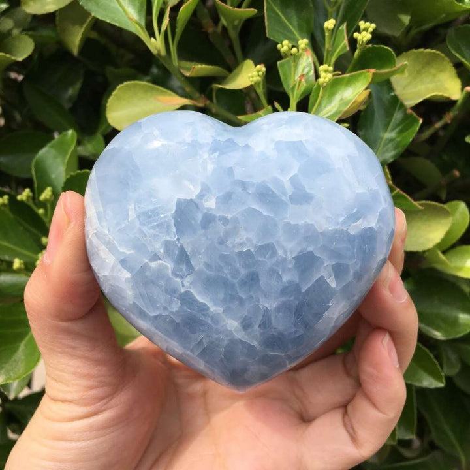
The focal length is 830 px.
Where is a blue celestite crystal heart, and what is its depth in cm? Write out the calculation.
Location: (237, 236)
Opposite edges: (88, 234), (391, 239)
Apparent span = √((391 - 88)² + (239 - 234)²) = 303 px
Physical span ≈ 9.8 cm
Distance from the camera = focal length × physical span / apparent span = 830 × 9.8 / 303 = 26.8 cm
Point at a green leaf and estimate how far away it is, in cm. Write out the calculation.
Location: (140, 102)
Opposite edges: (106, 109), (192, 101)
Apparent span = √((192 - 106)² + (109 - 101)²) = 86 px
Physical span ≈ 3.3 cm
Distance from the camera = focal length × physical span / apparent span = 830 × 3.3 / 86 = 31.8 cm
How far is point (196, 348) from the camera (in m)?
0.28
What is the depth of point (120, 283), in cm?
27.5
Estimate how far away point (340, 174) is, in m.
0.27
